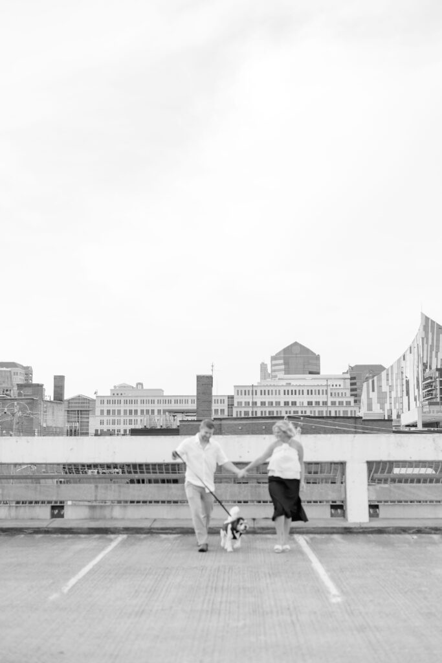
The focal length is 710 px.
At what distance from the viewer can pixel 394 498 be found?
10359mm

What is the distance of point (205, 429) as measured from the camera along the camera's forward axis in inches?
331

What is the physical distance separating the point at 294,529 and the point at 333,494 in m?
1.06

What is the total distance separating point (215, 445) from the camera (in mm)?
8531

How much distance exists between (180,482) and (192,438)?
2.76 m

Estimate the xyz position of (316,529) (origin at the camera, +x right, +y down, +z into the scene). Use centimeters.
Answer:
(126, 262, 942)

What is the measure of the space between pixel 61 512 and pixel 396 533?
4.75m

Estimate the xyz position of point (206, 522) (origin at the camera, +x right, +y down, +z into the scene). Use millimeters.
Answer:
(-171, 2301, 8570)

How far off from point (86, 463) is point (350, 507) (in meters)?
3.75

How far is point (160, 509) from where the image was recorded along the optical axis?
1024cm

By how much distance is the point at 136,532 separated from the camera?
9453 millimetres

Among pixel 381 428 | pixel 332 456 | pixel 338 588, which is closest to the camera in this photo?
pixel 338 588

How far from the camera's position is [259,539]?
30.0 ft

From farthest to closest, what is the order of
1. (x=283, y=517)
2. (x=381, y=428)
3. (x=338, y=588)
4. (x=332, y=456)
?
(x=381, y=428)
(x=332, y=456)
(x=283, y=517)
(x=338, y=588)

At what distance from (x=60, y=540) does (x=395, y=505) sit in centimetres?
472

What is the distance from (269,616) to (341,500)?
15.4ft

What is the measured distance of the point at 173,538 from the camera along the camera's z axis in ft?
30.1

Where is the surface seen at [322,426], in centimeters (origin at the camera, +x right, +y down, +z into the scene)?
(958, 894, 6712)

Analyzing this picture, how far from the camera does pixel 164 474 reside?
1045 cm

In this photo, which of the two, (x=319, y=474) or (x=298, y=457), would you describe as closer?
(x=298, y=457)

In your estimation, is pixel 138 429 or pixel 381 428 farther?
pixel 138 429

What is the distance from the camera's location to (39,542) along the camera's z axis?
9008 millimetres

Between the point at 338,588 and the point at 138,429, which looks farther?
the point at 138,429
